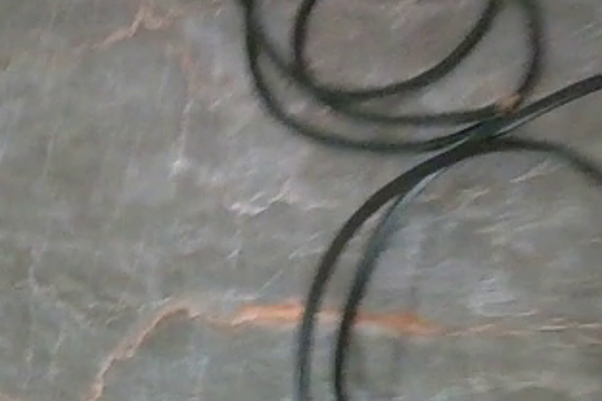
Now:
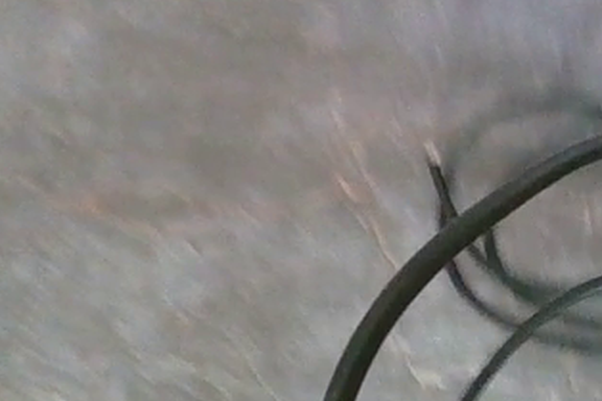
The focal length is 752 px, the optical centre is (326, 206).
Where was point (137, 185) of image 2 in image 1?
out of view
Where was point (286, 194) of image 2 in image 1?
[85, 33]
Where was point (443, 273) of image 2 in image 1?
[251, 92]
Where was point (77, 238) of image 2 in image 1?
out of view
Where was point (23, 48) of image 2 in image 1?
out of view
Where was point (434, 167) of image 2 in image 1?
out of view
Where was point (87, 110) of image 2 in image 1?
out of view
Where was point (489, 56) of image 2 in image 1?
out of view
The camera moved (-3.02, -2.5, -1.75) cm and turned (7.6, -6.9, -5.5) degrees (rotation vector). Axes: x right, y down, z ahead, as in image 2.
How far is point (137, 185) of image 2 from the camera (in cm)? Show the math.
Same point in image 1: out of view, so can't triangulate
Estimated depth: about 31.6 cm
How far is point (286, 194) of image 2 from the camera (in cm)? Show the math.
Same point in image 1: (85, 33)
Lens distortion: small
Without the rotation = (85, 33) rotated by (-7.6, 6.9, 5.5) degrees = (198, 122)
Parallax in x = 198 - 286 = -88 px
Pixels from centre = 198 - 326 = -128 px
Depth = (focal length * move right - pixels from centre * move ahead) / parallax = (752 * (-3.02) - (-128) * (-1.75)) / (-88) = (-2271.04 - 224) / (-88) = -2495.04 / (-88) = 28.4 cm
